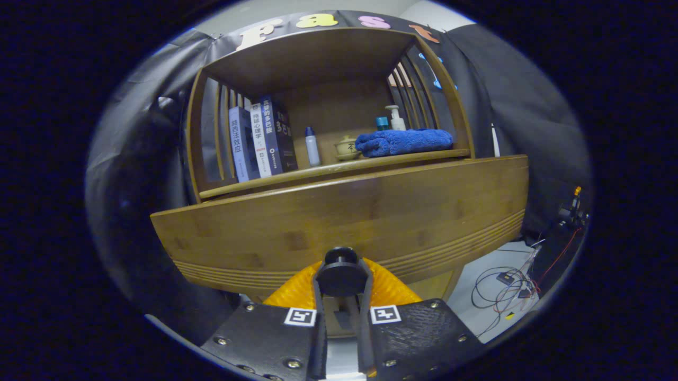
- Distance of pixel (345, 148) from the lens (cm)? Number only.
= 47.4
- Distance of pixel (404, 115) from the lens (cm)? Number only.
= 49.0
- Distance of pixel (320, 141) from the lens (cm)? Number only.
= 57.9
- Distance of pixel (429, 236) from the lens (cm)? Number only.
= 14.4
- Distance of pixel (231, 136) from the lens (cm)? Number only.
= 37.6
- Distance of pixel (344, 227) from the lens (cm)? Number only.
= 14.0
